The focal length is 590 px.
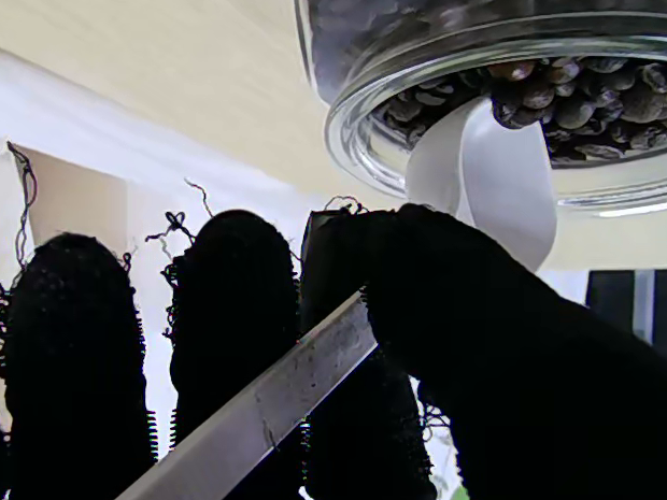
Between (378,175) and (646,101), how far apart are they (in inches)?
2.36

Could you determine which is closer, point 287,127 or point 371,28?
point 371,28

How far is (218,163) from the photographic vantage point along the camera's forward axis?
54.3 cm

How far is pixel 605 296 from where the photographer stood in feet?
9.223

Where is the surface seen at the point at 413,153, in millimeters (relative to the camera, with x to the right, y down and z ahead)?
(19, -23, 152)

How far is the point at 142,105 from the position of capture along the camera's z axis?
459 mm

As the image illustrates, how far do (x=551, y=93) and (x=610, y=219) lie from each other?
537 millimetres

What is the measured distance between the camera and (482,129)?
0.139 metres

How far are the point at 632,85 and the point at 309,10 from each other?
0.233ft

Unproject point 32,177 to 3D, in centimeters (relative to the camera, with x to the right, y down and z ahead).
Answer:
(-21.1, -5.2, 39.1)

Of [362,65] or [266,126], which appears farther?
[266,126]

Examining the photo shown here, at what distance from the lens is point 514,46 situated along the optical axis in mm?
109

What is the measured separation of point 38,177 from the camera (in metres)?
0.394

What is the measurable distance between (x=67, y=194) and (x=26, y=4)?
0.422ft

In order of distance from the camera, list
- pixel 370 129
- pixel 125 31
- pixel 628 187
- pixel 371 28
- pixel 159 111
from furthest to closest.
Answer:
pixel 159 111, pixel 125 31, pixel 628 187, pixel 370 129, pixel 371 28

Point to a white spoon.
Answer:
[244, 426]

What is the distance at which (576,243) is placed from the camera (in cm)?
72.3

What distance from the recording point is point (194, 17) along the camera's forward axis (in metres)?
0.342
